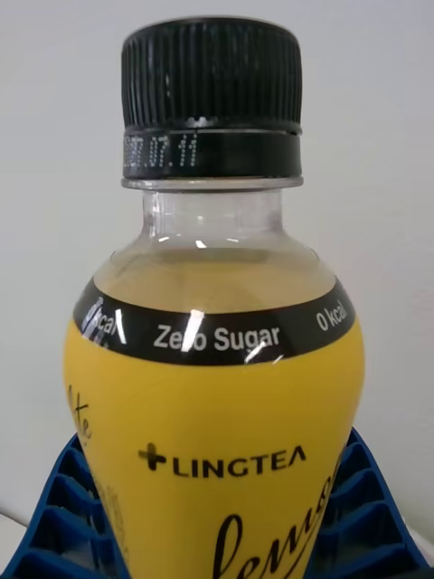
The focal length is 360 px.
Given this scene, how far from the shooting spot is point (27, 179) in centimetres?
24.9

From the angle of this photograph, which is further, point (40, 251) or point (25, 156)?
point (40, 251)

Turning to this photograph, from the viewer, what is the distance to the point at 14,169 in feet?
0.817

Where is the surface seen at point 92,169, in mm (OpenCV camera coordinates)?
(-81, -80, 233)

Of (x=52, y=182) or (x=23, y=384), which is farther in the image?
(x=23, y=384)

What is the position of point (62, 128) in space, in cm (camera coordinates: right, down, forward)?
(-10.0, -10.6, 23.0)

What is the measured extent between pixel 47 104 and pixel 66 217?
0.239ft

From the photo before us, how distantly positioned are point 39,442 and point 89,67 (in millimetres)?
371

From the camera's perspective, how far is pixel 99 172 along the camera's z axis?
23.2 cm

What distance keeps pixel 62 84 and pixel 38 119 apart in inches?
1.14

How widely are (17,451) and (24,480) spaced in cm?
5.4

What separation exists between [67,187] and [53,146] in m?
0.028

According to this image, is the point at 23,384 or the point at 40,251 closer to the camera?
the point at 40,251

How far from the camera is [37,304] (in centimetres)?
28.7

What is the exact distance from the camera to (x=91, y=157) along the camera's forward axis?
9.07 inches

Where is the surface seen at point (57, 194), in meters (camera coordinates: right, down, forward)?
(-0.111, -0.067, 0.247)

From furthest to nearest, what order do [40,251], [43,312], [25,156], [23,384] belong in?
[23,384]
[43,312]
[40,251]
[25,156]

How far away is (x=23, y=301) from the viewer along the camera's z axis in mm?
291

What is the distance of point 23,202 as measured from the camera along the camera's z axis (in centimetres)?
25.5

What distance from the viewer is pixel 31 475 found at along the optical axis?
1.420 feet

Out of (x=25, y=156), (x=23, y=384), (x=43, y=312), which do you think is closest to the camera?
(x=25, y=156)

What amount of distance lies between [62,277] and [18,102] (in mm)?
122

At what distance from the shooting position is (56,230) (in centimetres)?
25.7
